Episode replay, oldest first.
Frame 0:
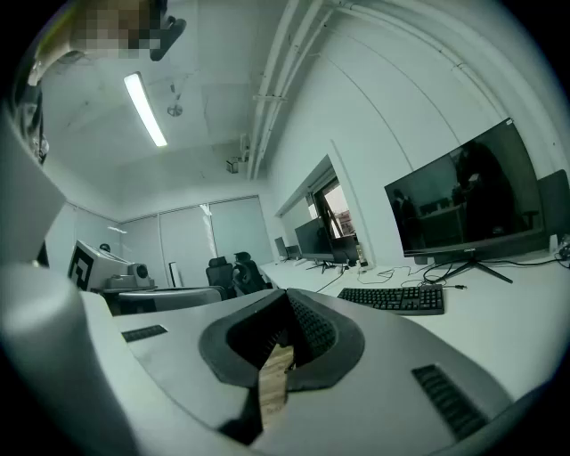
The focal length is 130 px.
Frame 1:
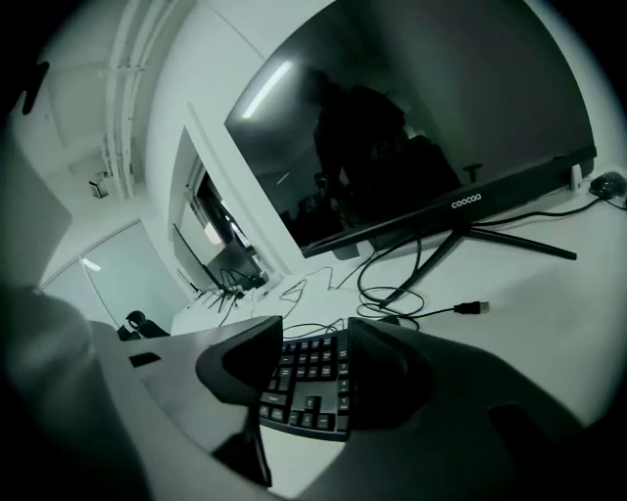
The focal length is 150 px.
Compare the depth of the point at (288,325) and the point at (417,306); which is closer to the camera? the point at (417,306)
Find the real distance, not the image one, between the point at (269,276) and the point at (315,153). about 0.53 meters
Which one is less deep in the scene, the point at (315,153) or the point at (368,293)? the point at (315,153)
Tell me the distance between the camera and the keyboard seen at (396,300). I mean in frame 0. about 0.37 meters
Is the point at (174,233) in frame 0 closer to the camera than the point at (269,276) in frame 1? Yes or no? no
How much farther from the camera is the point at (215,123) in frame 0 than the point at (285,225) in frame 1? 1.76 meters
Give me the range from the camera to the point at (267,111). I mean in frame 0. about 1.60 meters
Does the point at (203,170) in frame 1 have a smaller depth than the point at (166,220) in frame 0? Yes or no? yes
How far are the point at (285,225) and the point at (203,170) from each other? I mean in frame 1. about 1.20 meters
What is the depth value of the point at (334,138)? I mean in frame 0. about 1.06 meters
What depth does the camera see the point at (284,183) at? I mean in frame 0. about 2.27 meters
